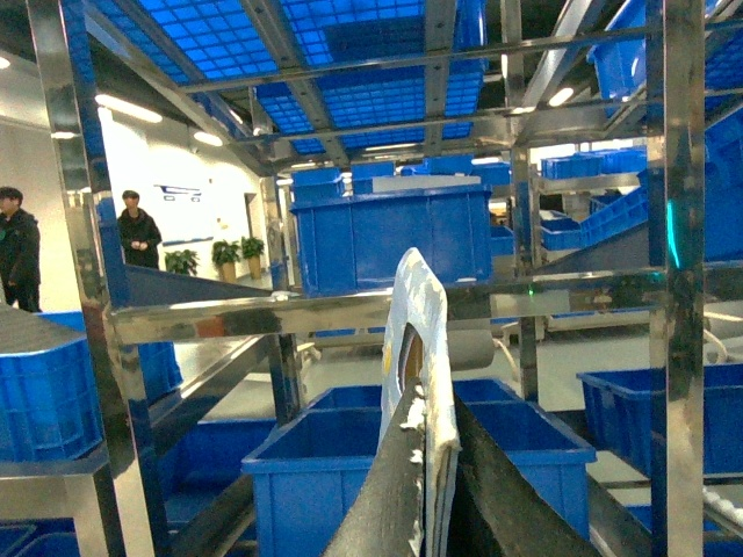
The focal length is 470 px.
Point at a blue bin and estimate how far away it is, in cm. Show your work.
Location: (354, 238)
Edges: (300, 249), (488, 231)
Size in the image = sqrt((488 - 300)^2 + (249 - 231)^2) = 189 px
Physical size ≈ 32.7 cm
Depth = focal length * physical size / size in the image = 470 * 32.7 / 189 = 81.3 cm
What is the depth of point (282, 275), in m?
1.23
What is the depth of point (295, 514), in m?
0.64
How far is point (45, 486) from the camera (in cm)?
59.2
